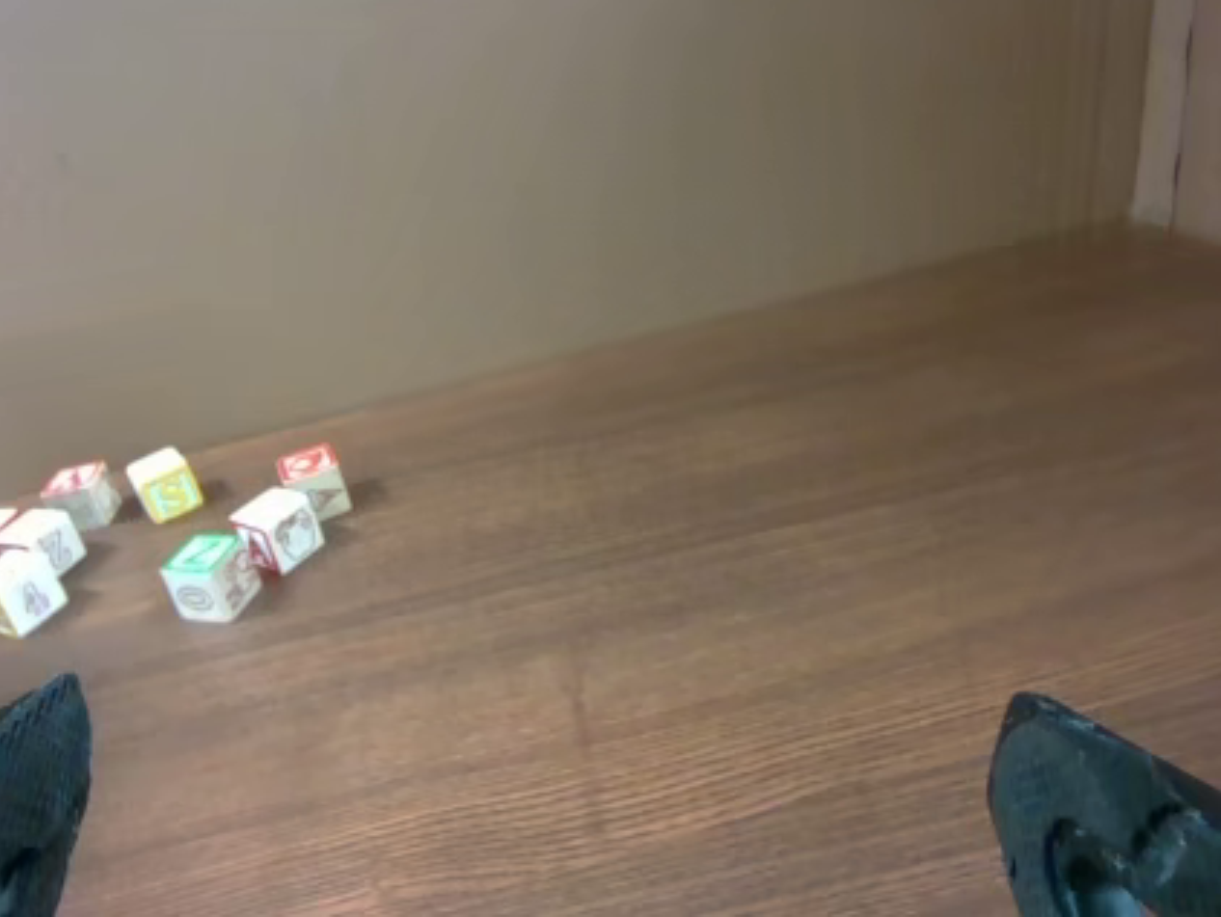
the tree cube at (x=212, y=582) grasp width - 0.039 metres
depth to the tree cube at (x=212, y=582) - 0.430 metres
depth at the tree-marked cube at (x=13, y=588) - 0.462 metres
